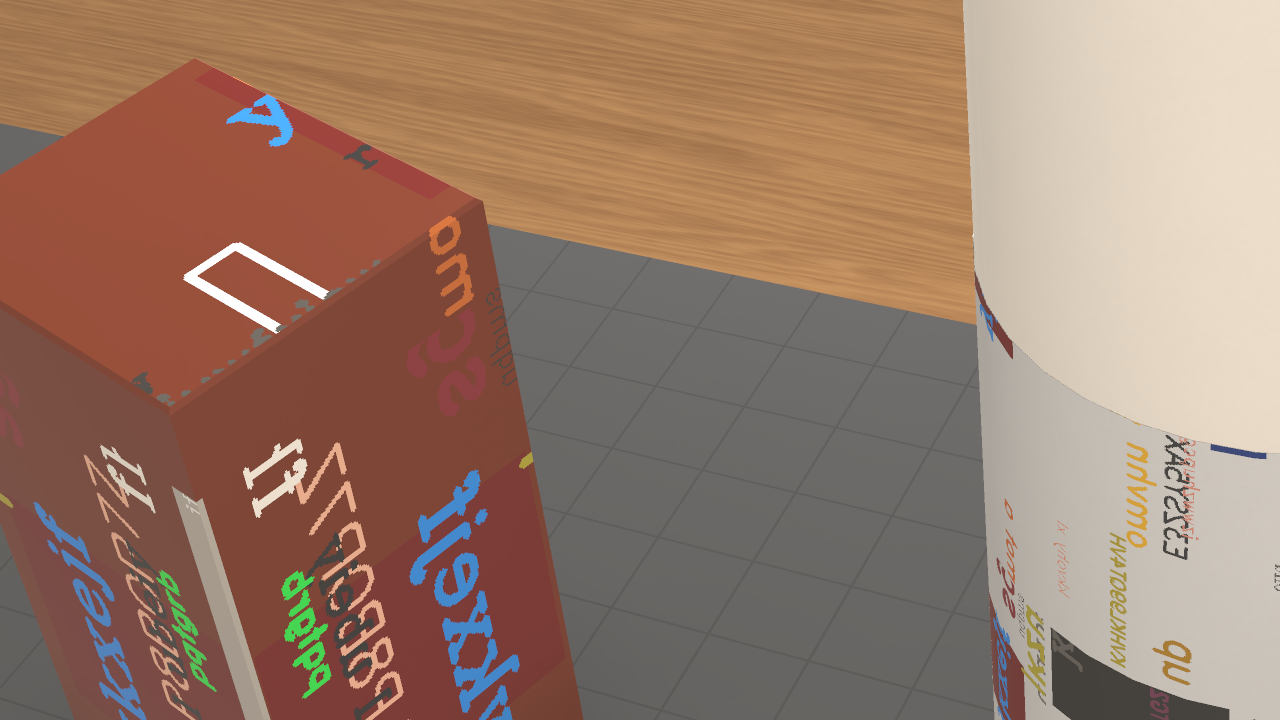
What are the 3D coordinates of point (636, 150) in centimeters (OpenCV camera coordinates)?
(-0.2, -14.4, 177.8)

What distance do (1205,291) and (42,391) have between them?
0.647ft

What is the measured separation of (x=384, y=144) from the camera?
1820 mm

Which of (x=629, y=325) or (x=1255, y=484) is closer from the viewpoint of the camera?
(x=1255, y=484)

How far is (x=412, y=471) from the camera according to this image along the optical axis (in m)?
0.427

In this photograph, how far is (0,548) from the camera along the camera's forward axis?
0.562m

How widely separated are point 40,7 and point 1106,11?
1830 millimetres

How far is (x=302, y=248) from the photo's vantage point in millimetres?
408

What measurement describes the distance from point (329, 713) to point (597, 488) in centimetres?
13.1

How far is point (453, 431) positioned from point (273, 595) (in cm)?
4.1

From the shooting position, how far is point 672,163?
1761 millimetres

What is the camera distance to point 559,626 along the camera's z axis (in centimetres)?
47.4

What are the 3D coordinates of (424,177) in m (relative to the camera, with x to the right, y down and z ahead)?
(-0.035, -0.030, 0.419)

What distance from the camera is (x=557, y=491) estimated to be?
1.822 feet

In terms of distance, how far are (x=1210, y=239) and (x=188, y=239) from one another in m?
0.181

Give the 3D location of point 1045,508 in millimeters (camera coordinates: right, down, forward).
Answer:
(54, 20, 345)

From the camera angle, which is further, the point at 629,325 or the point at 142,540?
the point at 629,325

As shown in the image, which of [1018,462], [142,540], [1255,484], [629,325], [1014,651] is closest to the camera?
[1255,484]

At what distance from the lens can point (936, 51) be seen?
1828 mm

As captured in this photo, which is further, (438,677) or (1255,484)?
(438,677)

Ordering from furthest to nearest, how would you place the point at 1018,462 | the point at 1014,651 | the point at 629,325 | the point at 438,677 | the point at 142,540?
1. the point at 629,325
2. the point at 438,677
3. the point at 142,540
4. the point at 1014,651
5. the point at 1018,462

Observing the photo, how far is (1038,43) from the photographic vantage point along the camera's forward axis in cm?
29.8

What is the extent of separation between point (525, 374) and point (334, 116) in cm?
129.5
